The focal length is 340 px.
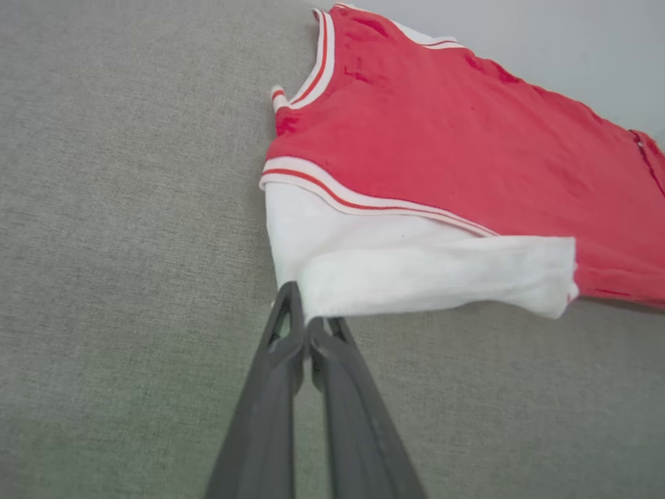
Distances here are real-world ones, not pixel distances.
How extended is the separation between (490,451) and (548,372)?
0.062 metres

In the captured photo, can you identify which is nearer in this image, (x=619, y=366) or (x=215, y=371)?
(x=215, y=371)

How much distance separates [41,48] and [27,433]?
24.1 centimetres

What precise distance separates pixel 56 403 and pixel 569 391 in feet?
0.857

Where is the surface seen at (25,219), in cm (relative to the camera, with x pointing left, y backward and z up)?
(14.7, -15.0, 1.5)

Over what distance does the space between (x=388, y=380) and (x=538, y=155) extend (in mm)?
249

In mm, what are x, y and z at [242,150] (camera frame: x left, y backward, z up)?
(55, -207, 61)

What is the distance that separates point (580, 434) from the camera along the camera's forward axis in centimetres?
19.0

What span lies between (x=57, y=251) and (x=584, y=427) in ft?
0.965

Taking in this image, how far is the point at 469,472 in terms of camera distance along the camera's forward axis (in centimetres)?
16.3

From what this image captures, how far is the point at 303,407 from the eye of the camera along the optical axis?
0.152 m

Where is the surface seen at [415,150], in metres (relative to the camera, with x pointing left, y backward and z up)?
(-0.059, -0.248, 0.071)

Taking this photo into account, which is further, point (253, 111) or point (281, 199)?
point (253, 111)

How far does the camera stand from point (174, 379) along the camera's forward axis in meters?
0.141

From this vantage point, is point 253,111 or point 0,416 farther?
point 253,111

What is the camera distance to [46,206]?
0.510 feet

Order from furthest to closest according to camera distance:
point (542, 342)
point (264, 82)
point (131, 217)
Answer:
point (264, 82) → point (542, 342) → point (131, 217)

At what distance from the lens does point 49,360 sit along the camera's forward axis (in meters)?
0.129

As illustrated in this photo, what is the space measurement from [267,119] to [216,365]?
0.160 metres

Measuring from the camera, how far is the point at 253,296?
167 millimetres

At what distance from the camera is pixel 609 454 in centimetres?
19.0

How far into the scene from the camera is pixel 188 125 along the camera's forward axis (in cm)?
20.5

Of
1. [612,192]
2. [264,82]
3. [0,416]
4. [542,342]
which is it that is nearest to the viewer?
[0,416]
